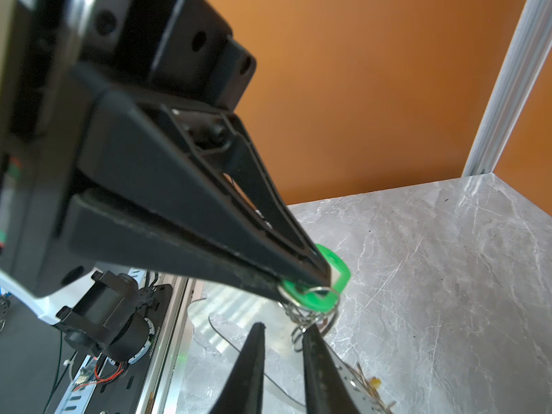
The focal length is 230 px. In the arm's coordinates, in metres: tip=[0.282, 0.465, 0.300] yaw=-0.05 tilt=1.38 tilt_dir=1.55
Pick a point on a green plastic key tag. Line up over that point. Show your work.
Green plastic key tag: at (313, 300)
Spot straight below the gripper: (280, 332)
Offset right in the picture ~ 0.013 m
Offset up in the picture ~ -0.003 m
Picture right, in the arm's axes = (cos(yaw), sin(yaw)) = (cos(-0.05), sin(-0.05)) = (0.999, -0.050)
Picture up, in the arm's axes = (-sin(yaw), cos(yaw)) = (0.050, 0.999)
Move = offset right * picture right + offset up * picture up = 0.013 * (0.999, -0.050) + (-0.003) * (0.050, 0.999) = (0.013, -0.004) m
New position = tip + move = (0.282, 0.465) + (0.013, -0.004) = (0.295, 0.461) m
Length of the move = sqrt(0.013**2 + (-0.004)**2) = 0.014 m
Lined up before moving (within 0.02 m)? 0.014 < 0.02, so yes
